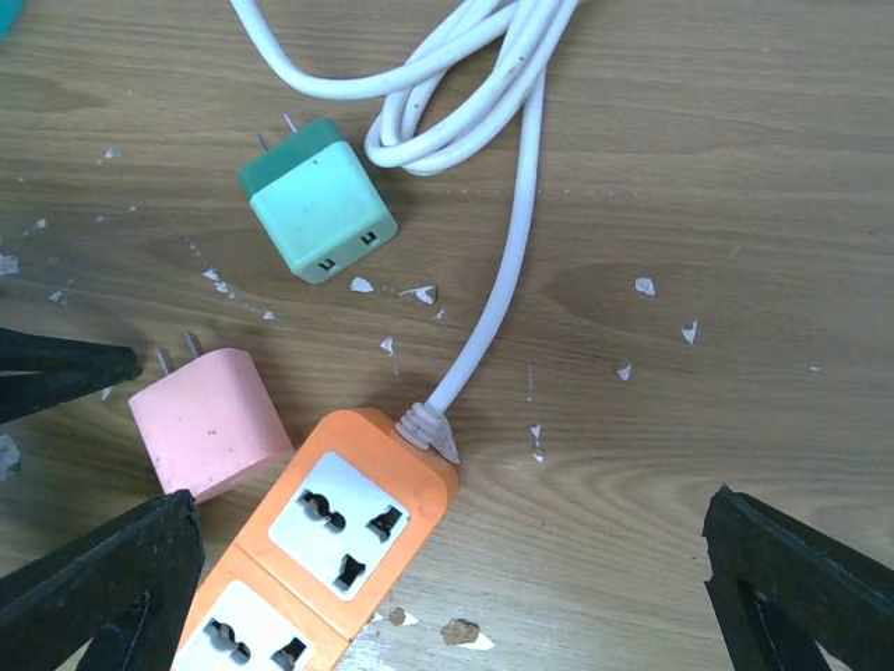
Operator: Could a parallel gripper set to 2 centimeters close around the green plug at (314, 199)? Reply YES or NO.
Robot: NO
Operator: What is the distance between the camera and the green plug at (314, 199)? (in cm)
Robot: around 18.8 centimeters
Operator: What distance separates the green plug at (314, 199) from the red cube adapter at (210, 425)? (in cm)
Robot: around 8.4 centimeters
